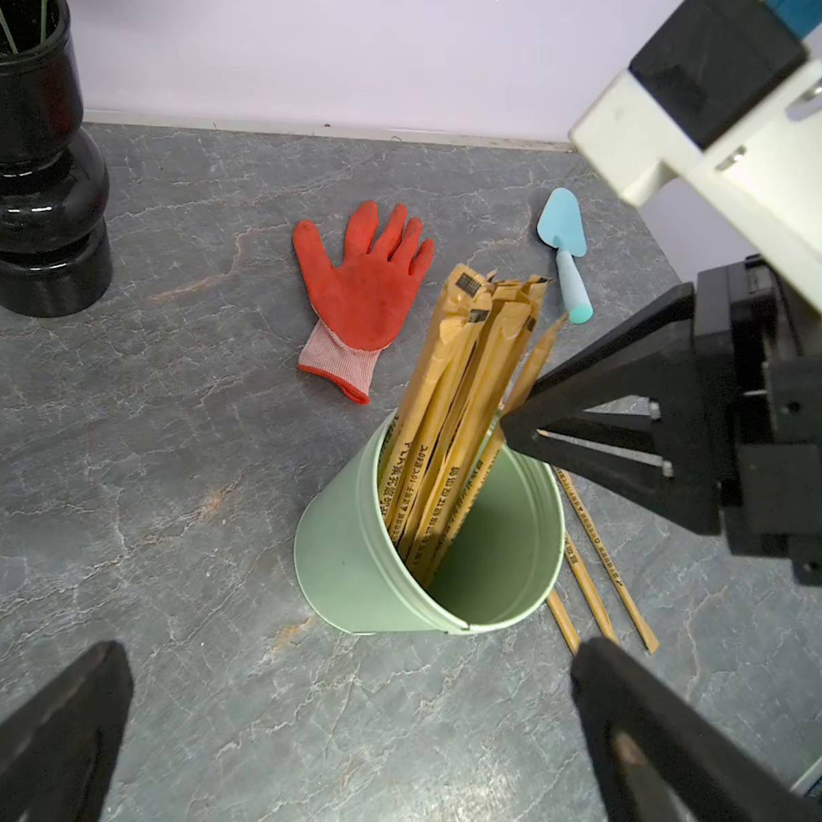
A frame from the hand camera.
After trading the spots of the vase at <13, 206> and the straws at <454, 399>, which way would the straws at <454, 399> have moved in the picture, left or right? left
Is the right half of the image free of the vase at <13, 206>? yes
